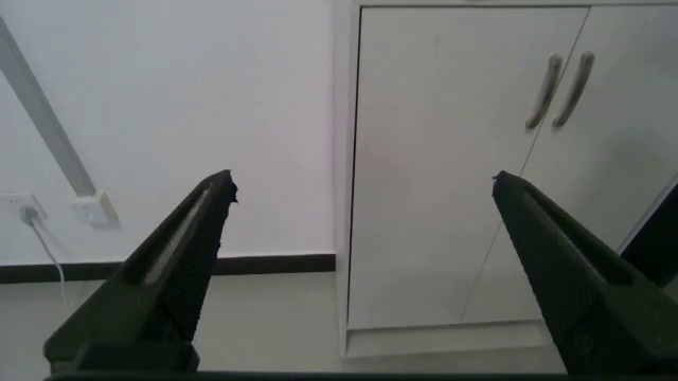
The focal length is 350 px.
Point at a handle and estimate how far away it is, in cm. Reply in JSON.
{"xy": [587, 59], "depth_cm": 36.4}
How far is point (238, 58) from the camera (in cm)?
58.4
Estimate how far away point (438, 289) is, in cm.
61.6
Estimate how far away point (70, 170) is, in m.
0.669
